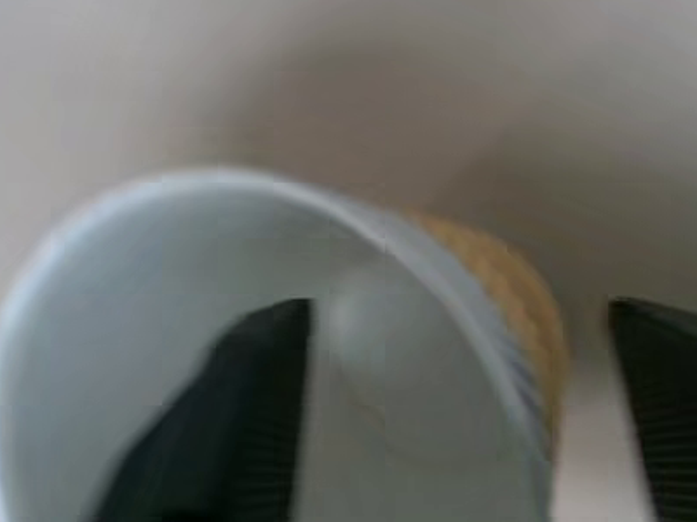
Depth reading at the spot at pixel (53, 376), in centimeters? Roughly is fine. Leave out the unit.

10

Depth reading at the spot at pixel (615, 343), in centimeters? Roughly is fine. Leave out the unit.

11

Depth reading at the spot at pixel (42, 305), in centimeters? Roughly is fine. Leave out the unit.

10

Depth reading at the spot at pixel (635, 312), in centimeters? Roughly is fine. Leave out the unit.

10

